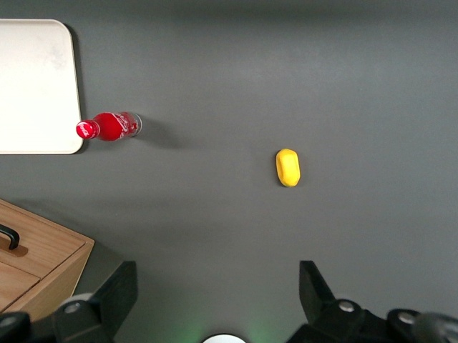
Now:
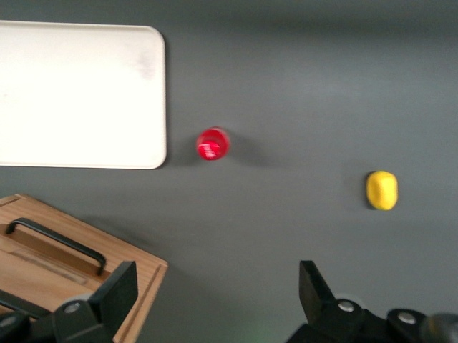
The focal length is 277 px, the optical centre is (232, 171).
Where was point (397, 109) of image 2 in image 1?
[299, 89]
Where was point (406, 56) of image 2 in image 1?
[303, 39]
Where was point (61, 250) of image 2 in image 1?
out of view
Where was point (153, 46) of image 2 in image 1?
[62, 38]
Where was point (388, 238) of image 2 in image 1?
[303, 213]
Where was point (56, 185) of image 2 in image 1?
out of view
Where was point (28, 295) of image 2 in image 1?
out of view
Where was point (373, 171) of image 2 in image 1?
[282, 150]
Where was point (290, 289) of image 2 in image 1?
[212, 264]
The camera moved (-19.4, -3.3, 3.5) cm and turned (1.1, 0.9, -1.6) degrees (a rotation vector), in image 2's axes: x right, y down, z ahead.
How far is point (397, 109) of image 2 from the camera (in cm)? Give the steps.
Match in image 1: (299, 89)
Lens distortion: small
Without the rotation = (299, 89) rotated by (-1.1, -0.9, 1.6) degrees = (296, 97)
Shift in x = 296 - 397 = -101 px
Pixels from centre = 296 - 232 = 64 px
Depth = (focal length · move right - pixels from centre · move ahead) / shift = (277 · (-19.4) - 64 · 3.5) / (-101) = (-5373.8 - 224) / (-101) = -5597.8 / (-101) = 55.4 cm
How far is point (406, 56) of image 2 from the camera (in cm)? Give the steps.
Match in image 1: (303, 39)
Lens distortion: small
Without the rotation = (303, 39) rotated by (-1.1, -0.9, 1.6) degrees = (301, 48)
Shift in x = 301 - 406 = -105 px
Pixels from centre = 301 - 232 = 69 px
Depth = (focal length · move right - pixels from centre · move ahead) / shift = (277 · (-19.4) - 69 · 3.5) / (-105) = (-5373.8 - 241.5) / (-105) = -5615.3 / (-105) = 53.5 cm
